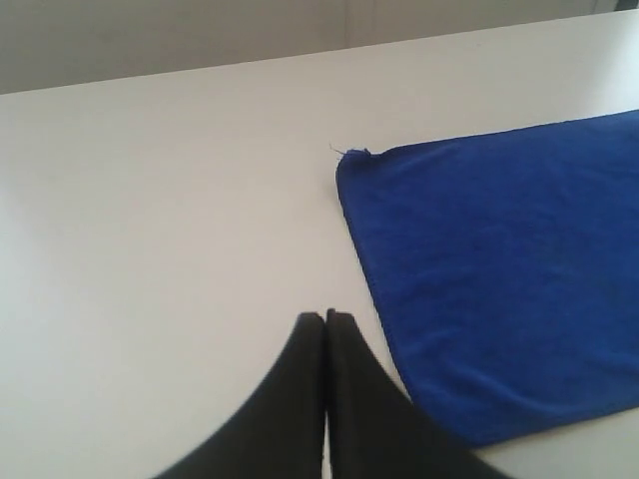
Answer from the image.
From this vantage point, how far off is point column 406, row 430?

The camera is 7.0 centimeters from point column 406, row 430.

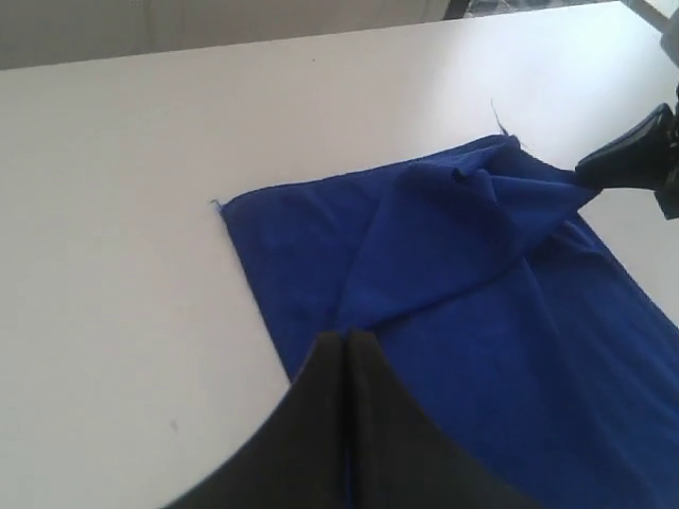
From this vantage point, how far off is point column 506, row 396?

The camera is 33.4 centimeters from point column 506, row 396.

